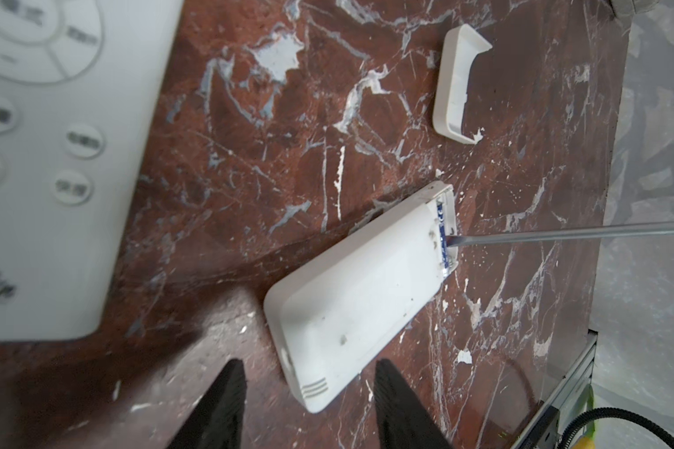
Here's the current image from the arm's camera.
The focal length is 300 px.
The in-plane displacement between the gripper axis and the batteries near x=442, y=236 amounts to 73 millimeters right and 1 millimeter up.
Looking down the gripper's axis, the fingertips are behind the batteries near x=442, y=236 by 76 millimeters.
